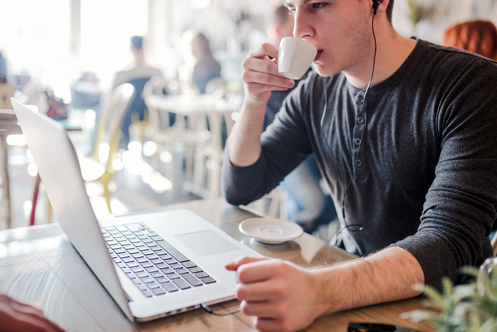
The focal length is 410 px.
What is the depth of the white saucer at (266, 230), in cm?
87.7
